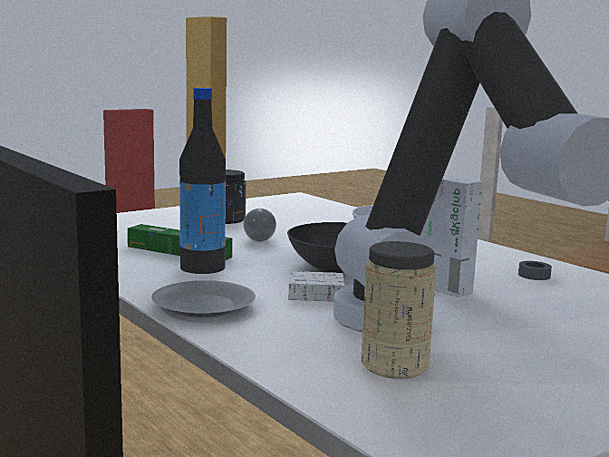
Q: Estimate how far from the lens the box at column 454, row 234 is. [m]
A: 1.166 m
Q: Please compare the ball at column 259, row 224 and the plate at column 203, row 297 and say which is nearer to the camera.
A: The plate
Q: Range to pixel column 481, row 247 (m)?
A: 1.483 m
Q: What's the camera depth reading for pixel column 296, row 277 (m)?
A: 1.167 m
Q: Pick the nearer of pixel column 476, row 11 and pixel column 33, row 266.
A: Pixel column 33, row 266
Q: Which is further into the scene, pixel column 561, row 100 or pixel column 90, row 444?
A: Pixel column 561, row 100
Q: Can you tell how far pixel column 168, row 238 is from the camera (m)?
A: 1.361 m
